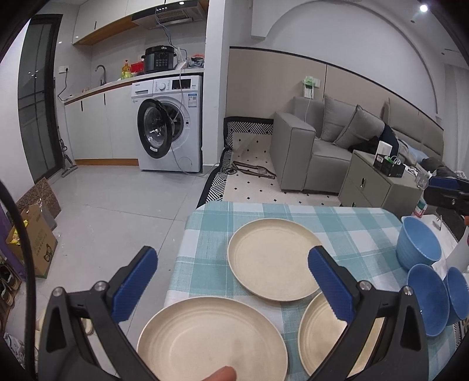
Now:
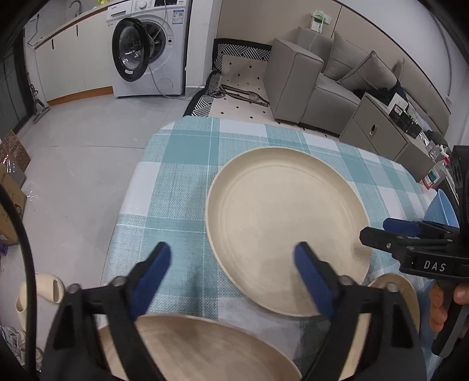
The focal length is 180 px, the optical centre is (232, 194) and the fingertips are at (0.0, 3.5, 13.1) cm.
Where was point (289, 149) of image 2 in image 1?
[276, 219]
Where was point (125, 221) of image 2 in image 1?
[182, 259]
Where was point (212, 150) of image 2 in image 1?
[229, 223]
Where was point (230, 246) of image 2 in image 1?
[243, 271]
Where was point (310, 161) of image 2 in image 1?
[290, 224]
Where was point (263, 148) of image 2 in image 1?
[260, 220]
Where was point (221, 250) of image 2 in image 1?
[238, 273]
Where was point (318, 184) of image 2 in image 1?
[294, 237]
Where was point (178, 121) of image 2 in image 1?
[207, 204]
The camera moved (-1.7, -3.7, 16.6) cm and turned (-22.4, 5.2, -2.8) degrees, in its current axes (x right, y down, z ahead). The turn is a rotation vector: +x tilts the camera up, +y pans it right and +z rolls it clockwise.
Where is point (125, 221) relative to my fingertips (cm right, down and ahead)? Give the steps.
Match in image 1: (182, 259)
Lens distortion: too large to triangulate
Depth by eye ~ 16.2 cm
Right of the camera ~ -11.2 cm
Down from the camera ~ 2.8 cm
Offset = (right, down, depth) - fingertips = (-11.2, 2.8, 16.2) - (0.0, 3.5, 13.1) = (-11.2, -0.7, 3.1) cm
If I closed now, would that point be between the fingertips? no
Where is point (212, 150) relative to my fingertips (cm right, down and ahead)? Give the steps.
Match in image 1: (229, 223)
Lens distortion: small
Without the rotation = (229, 223) rotated by (22.4, -5.2, 2.8) degrees = (213, 151)
Disparity in x = 213 - 212 = 1 px, too small to triangulate
Depth by eye ~ 23.9 cm
Right of the camera ~ -2.8 cm
Down from the camera ~ -6.0 cm
Offset = (right, down, depth) - fingertips = (-2.8, -6.0, 23.9) - (0.0, 3.5, 13.1) = (-2.8, -9.5, 10.8) cm
If I closed now, would that point be between the fingertips? no
